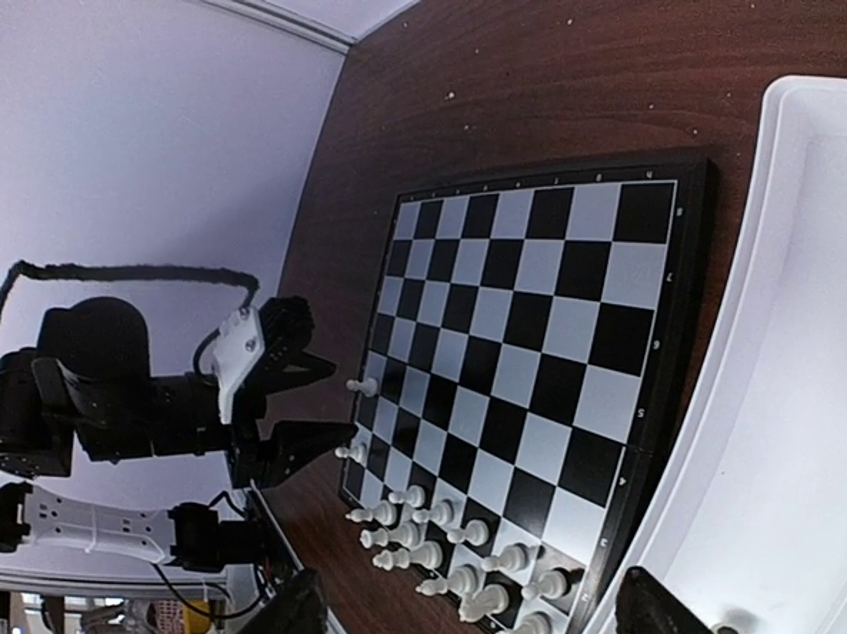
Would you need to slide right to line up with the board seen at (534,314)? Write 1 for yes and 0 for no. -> 1
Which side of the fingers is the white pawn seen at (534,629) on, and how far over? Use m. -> 0.035 m to the right
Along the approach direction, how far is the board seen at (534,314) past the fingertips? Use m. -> 0.189 m
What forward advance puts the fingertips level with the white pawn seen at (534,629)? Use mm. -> 81 mm
